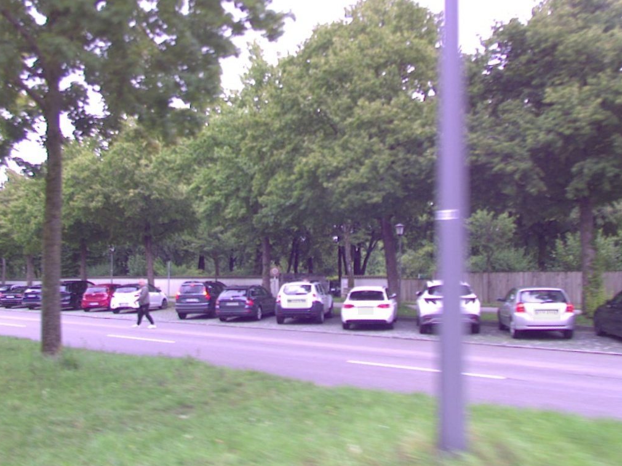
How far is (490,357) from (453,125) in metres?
9.58

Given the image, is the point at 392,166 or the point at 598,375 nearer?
the point at 598,375

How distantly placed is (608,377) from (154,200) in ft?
93.0

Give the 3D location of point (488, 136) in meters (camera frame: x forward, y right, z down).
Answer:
(19.44, 5.63, -2.94)

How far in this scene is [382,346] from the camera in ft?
49.8

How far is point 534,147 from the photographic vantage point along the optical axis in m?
18.9

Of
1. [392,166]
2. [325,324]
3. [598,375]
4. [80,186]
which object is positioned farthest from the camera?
[80,186]

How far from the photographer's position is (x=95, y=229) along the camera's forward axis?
135 ft

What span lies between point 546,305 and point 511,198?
13.9ft

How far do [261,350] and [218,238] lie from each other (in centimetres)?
3173

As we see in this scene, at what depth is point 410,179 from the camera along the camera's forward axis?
24.6 meters

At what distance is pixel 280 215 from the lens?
26062 millimetres

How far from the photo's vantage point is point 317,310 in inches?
905

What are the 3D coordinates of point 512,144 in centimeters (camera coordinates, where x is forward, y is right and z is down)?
(1874, 615, -262)

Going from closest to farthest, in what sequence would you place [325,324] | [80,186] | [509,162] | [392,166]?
1. [509,162]
2. [392,166]
3. [325,324]
4. [80,186]

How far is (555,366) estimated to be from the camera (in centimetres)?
1120

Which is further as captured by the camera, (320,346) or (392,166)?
(392,166)

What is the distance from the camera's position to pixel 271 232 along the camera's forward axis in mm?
26452

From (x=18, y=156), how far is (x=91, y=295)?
24164 millimetres

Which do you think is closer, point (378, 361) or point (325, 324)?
point (378, 361)

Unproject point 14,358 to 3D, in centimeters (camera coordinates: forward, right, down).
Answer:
(1008, -487, 200)

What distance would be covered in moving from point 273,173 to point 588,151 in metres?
12.1

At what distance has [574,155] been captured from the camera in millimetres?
19145
